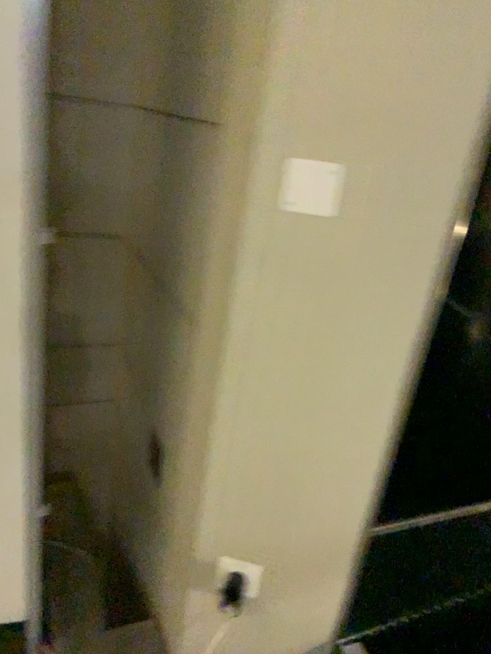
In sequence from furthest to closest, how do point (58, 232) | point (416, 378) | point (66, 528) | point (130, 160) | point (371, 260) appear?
point (66, 528), point (130, 160), point (58, 232), point (416, 378), point (371, 260)

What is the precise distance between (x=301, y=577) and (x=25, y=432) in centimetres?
67

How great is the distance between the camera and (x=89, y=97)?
1.34 metres

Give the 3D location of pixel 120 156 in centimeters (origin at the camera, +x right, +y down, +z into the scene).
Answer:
(-33, -43, 143)

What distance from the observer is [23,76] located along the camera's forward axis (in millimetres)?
934

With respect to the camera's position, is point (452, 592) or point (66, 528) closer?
point (452, 592)

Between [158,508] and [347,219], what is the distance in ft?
2.34

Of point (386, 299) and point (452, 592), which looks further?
point (452, 592)

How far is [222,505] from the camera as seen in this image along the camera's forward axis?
112 centimetres

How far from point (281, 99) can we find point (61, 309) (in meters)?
1.03

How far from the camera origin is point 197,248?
1.02 metres

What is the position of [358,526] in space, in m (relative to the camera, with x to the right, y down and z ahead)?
(0.24, 0.44, 1.15)

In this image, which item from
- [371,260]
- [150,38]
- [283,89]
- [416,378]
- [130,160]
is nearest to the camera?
[283,89]

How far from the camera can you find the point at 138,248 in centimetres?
151

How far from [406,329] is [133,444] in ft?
3.54

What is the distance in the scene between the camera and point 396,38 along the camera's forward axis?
2.61ft

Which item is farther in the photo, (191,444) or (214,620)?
(214,620)

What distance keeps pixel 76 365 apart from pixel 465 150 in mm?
1309

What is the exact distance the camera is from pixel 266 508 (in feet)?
3.63

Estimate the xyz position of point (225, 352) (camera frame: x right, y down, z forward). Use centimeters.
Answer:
(-4, 6, 101)

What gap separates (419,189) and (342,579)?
864mm

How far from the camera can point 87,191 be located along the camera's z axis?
5.09 feet

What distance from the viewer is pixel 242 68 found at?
930 mm
